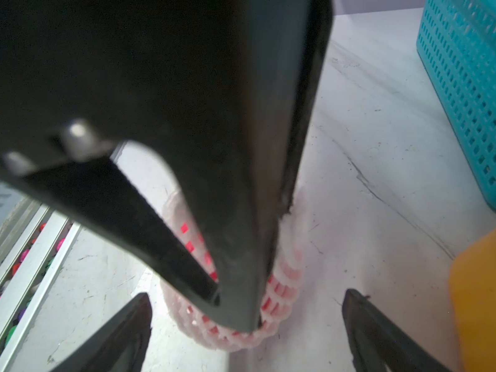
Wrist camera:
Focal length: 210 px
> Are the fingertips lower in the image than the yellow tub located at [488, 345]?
No.
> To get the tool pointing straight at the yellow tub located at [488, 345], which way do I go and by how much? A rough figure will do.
5in right and 1in down in the gripper's own frame.
